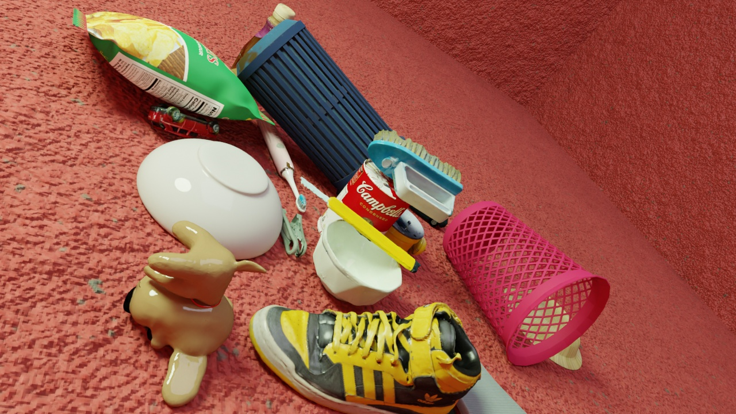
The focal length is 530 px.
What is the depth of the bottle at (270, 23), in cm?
87.4
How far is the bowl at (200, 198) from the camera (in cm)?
61.4
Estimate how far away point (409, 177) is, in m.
0.665
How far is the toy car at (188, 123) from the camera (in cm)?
68.6
